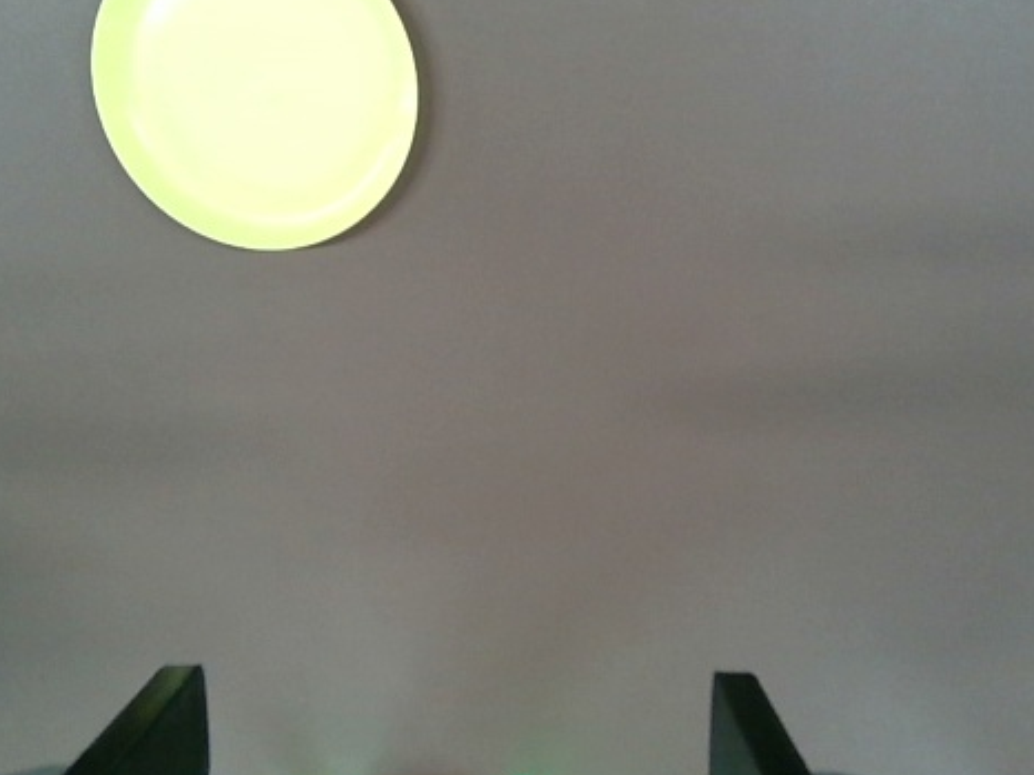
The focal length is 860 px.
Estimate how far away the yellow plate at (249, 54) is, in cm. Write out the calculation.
Actual size: about 18.4 cm
Opposite edges: (94, 78), (416, 78)
Apparent size = 416 - 94 = 322 px
Distance from the camera = focal length * actual size / apparent size = 860 * 18.4 / 322 = 49.1 cm
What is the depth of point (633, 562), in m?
0.627
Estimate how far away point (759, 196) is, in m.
0.532
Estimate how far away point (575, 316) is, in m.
0.559
